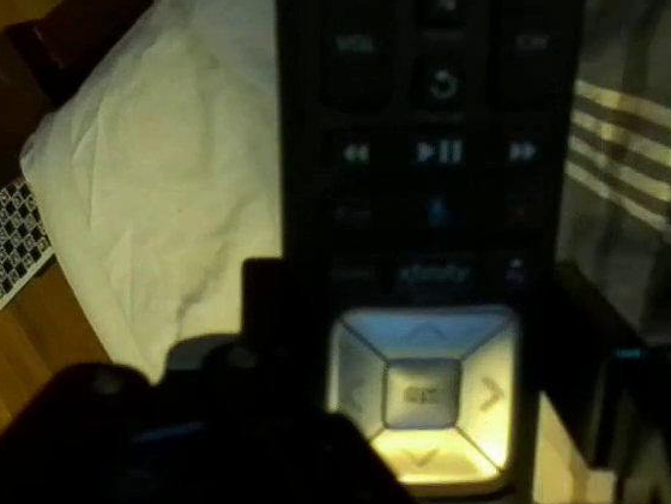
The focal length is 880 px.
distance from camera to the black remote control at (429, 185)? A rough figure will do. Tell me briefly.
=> Close to 0.14 meters.
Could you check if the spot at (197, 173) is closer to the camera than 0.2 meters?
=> No
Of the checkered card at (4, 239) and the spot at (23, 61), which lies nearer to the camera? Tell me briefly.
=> The spot at (23, 61) is the nearer one.
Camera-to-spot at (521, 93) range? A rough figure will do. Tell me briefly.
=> Maybe 0.14 meters.
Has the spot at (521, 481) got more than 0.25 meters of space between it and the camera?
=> No
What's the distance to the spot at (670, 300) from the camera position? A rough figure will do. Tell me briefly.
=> 0.28 meters, roughly.
